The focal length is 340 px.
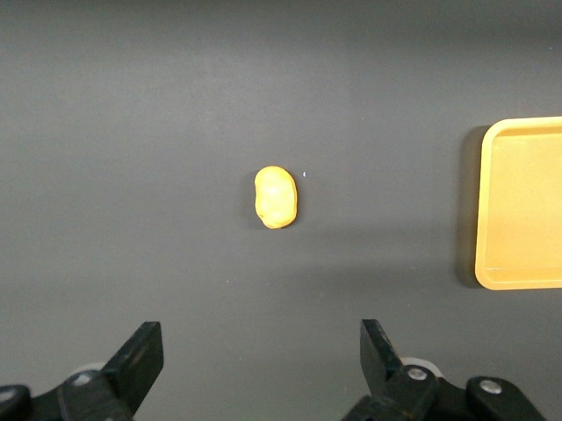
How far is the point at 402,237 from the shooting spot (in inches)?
21.75

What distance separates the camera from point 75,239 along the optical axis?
564 mm

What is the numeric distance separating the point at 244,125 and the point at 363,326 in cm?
43.7

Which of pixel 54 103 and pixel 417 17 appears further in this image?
pixel 54 103

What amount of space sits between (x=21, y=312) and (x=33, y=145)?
0.965 feet

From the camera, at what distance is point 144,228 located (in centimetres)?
55.9

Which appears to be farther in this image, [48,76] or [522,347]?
[522,347]

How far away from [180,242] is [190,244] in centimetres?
1.8

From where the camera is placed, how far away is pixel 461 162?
52.9 centimetres

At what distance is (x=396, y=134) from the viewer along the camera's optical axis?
523 millimetres

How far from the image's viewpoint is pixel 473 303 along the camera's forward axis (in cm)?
57.1

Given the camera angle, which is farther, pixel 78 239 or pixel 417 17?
pixel 78 239

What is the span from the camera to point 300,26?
499 mm

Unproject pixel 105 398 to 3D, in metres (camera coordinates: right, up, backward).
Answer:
(-0.048, -0.050, -0.091)

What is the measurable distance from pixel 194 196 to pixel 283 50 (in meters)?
0.263

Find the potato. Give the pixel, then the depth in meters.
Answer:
(277, 197), 0.496 meters

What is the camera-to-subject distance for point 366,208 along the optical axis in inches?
21.48

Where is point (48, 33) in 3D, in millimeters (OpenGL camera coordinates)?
(-353, 272, -508)
